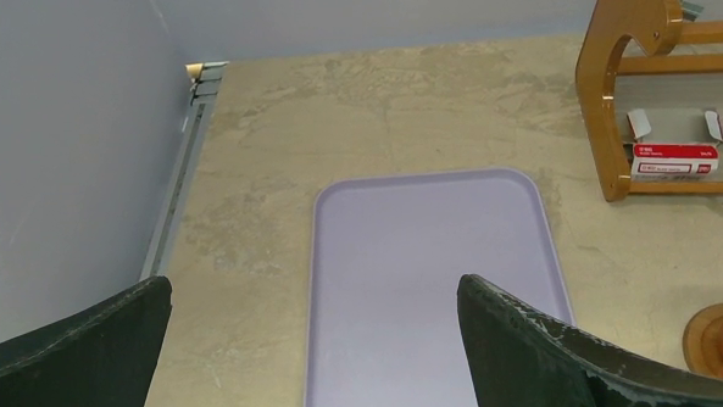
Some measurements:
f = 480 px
Is the brown wooden coaster at pixel (702, 339) still farther away than 6.1 centimetres along the line the tool tip is pointing? Return a boolean. true
How much lateral travel brings the tool tip in line with the brown wooden coaster at pixel (702, 339)? Answer in cm. Use signs: + is left. -29.2
